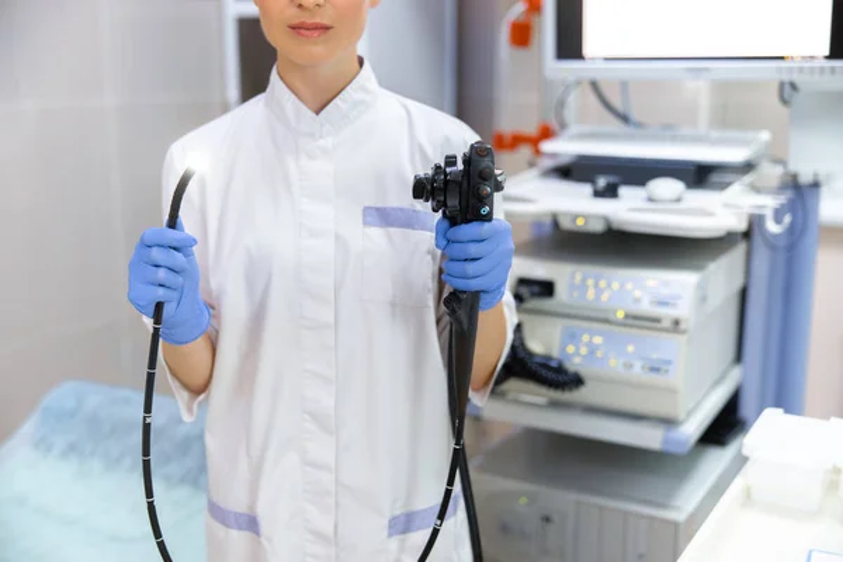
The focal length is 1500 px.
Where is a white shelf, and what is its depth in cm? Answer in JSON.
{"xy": [635, 207], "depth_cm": 261.6}
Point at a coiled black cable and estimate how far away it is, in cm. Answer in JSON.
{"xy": [538, 367], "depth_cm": 262.1}
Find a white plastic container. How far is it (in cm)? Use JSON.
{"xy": [791, 460], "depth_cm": 194.1}
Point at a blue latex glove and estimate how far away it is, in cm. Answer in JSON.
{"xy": [169, 283], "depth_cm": 197.1}
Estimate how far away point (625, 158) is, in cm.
289.1
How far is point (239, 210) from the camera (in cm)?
211.3
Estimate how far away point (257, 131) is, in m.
2.143
